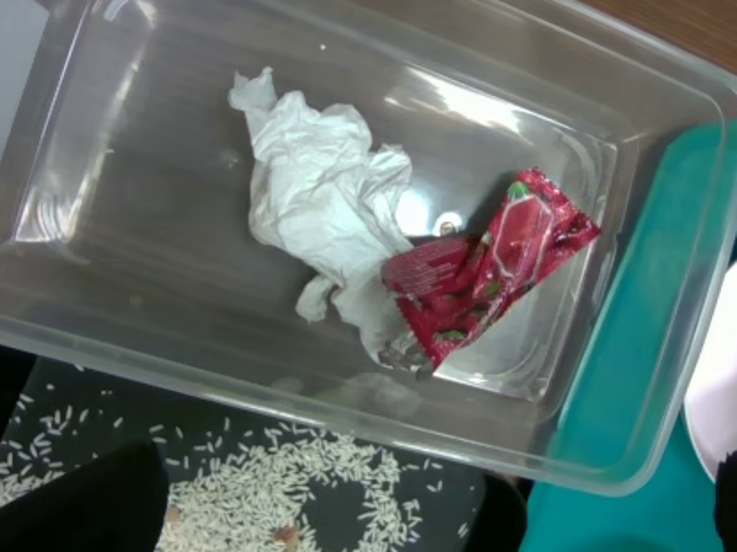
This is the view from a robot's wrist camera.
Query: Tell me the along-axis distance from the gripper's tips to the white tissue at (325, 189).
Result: I'd say 180 millimeters.
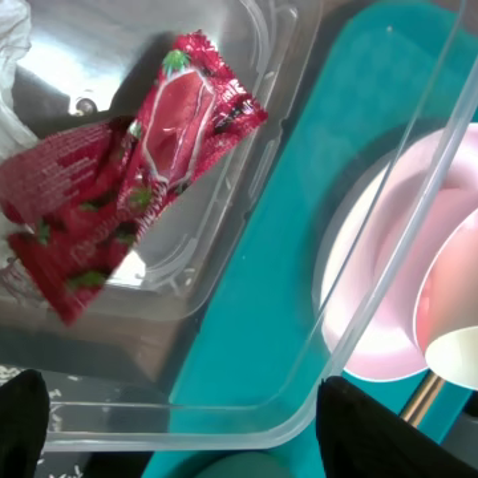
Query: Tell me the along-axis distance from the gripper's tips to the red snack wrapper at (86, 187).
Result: I'd say 84 millimeters.
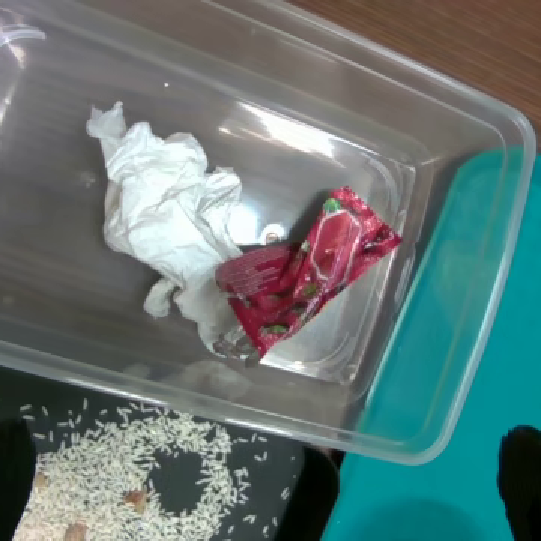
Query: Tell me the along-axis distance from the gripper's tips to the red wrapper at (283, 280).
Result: I'd say 186 millimeters.
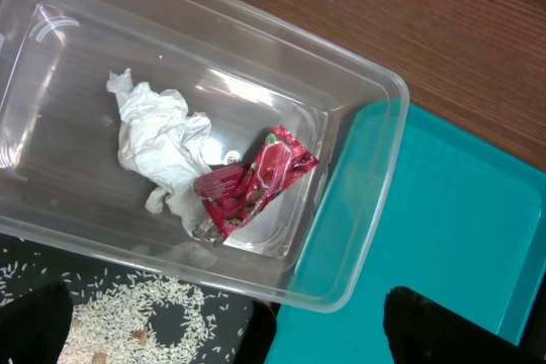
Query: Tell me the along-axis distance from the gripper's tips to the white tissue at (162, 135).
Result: I'd say 180 millimeters.
